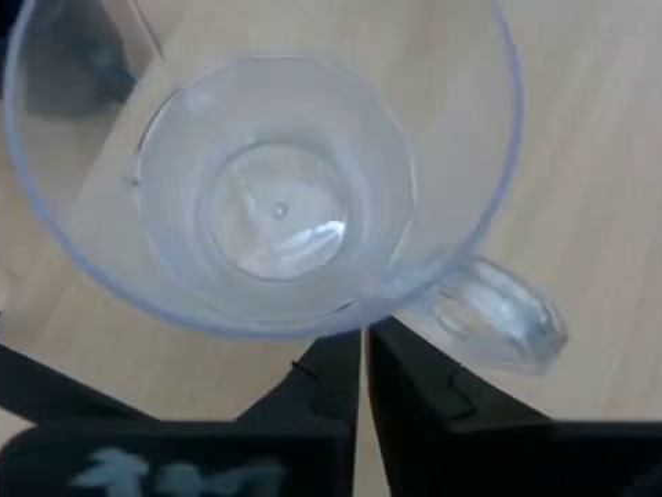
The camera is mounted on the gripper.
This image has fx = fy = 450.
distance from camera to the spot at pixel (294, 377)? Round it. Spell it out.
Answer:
Seven centimetres.
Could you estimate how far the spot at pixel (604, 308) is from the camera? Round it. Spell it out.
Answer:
Thirty-one centimetres.
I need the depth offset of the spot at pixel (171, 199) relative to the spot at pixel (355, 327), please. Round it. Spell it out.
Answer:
Five centimetres.
